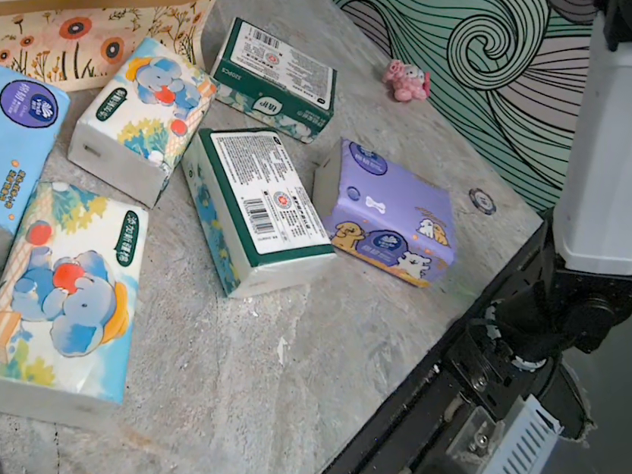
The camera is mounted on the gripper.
Please tell me the depth of the point at (544, 355) as seen from the camera. Answer in inches. Round it. Answer in JSON.

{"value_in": 22}

What is the true 3D distance from the point at (544, 355) to the point at (379, 262) (inches)? Round it. Answer in JSON.

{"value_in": 7}

How distant is the point at (486, 97) from the point at (268, 400) (inches)? Round it. Answer in JSON.

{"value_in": 25}

Distance from camera: which is greater, the point at (486, 97) or the point at (268, 400)? Answer in JSON.

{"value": "point at (486, 97)"}

what is distance of the point at (379, 262) to the camera
Answer in inches. Round it. Answer in JSON.

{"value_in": 22}

Please estimate how far the point at (40, 114) lies from the point at (455, 23). Answer in inches. Round it. Answer in JSON.

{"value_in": 27}

Determine whether the point at (168, 328) is positioned at a distance of less than 7 inches from the camera. Answer in JSON.

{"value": false}

At what distance from the camera does the point at (40, 114) appear (inches)? Round it. Answer in JSON.

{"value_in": 14}

